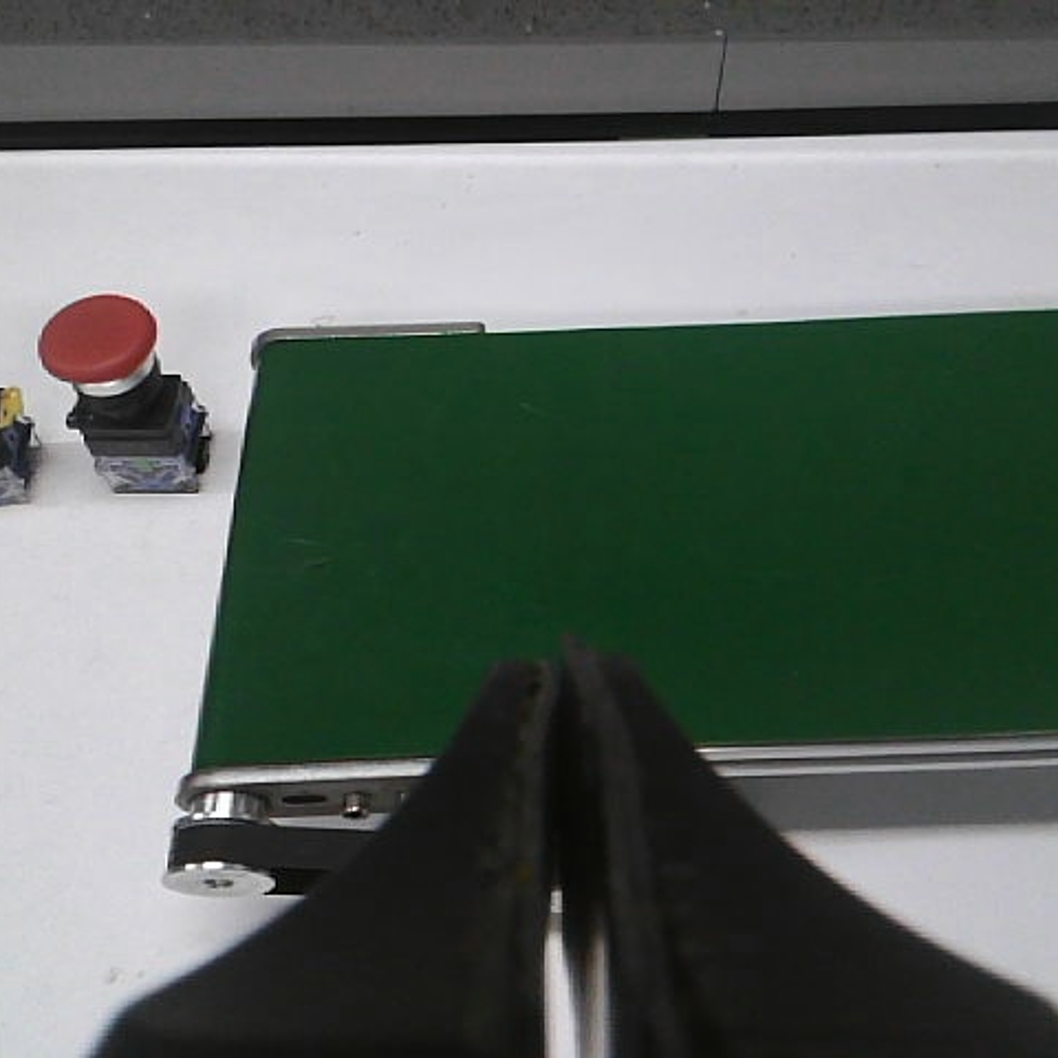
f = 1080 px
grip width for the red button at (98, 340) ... 3.7 centimetres
